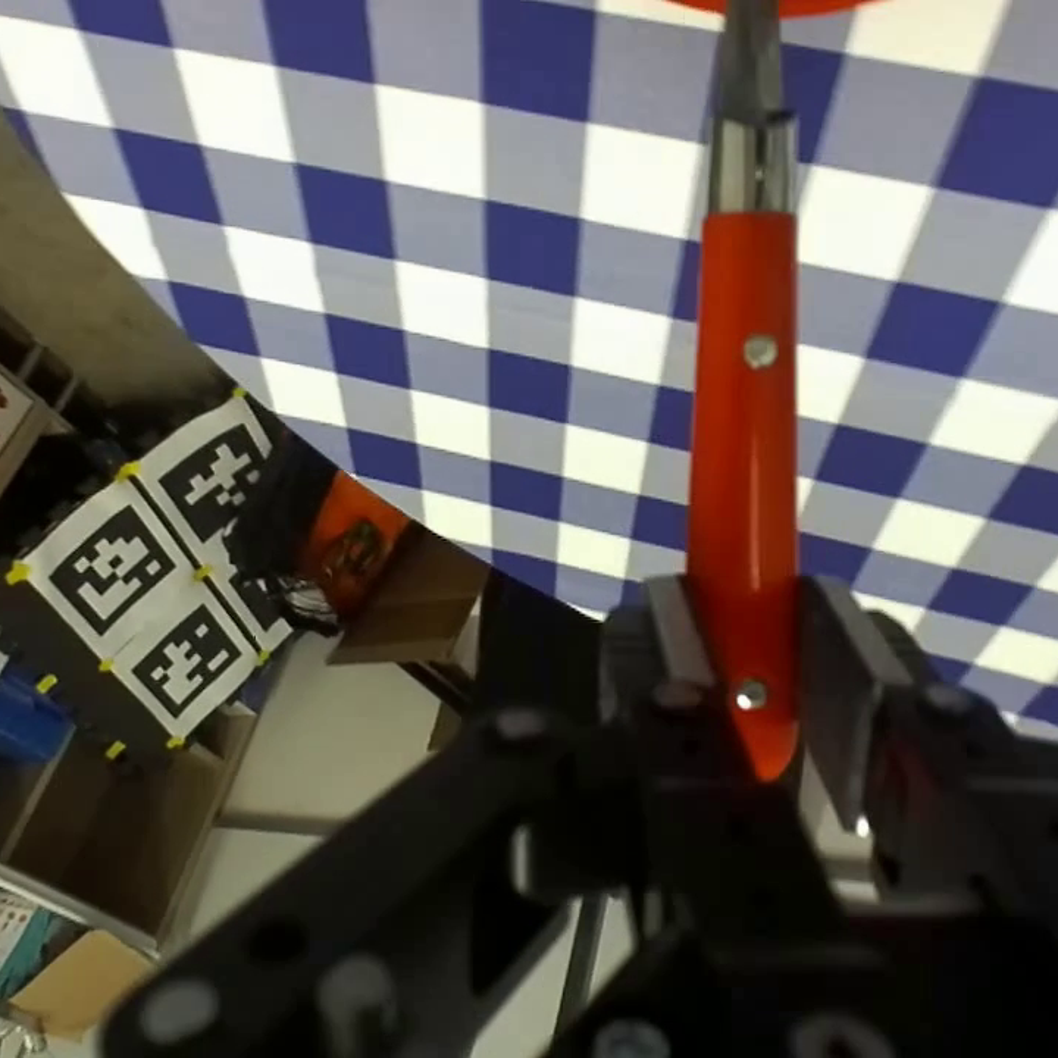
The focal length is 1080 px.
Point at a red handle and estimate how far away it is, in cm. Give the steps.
Location: (742, 490)
Edges: (689, 496), (794, 496)
Apparent size = 794 - 689 = 105 px
Physical size ≈ 1.5 cm
Depth = focal length · physical size / apparent size = 1080 · 1.5 / 105 = 15.4 cm
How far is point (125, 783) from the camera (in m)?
2.521
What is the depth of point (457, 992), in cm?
10.2
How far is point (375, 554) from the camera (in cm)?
180.2
